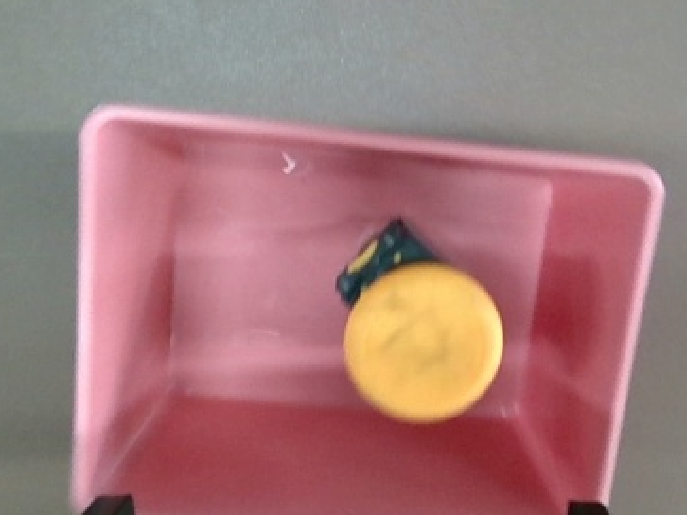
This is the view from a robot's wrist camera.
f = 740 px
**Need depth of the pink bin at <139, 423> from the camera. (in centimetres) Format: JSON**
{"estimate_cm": 22.7}

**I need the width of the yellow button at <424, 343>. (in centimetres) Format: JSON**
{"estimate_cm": 3.7}

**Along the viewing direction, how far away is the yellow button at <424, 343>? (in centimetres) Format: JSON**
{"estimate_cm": 17.3}

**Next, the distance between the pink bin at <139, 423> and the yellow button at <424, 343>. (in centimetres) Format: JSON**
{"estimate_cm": 10.7}

